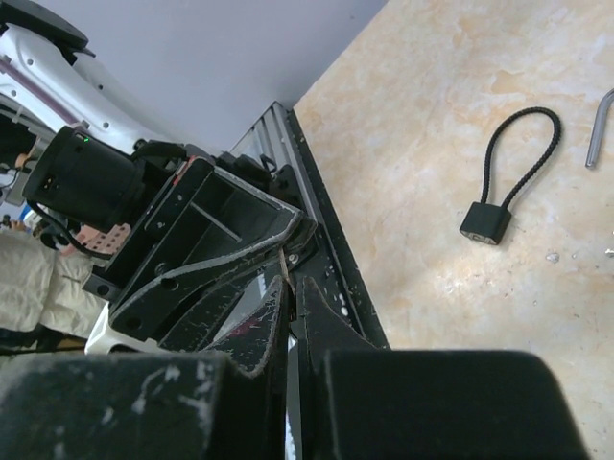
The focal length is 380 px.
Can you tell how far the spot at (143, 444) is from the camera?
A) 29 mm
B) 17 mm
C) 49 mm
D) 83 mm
A) 29 mm
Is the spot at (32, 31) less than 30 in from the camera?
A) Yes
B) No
A) Yes
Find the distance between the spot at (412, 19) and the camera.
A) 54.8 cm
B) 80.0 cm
A) 54.8 cm
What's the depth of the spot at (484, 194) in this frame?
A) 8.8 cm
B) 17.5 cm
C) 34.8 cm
C) 34.8 cm
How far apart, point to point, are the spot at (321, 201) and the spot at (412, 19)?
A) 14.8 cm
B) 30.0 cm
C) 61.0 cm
B) 30.0 cm
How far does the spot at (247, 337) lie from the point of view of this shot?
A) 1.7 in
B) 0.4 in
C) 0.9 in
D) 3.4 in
D) 3.4 in
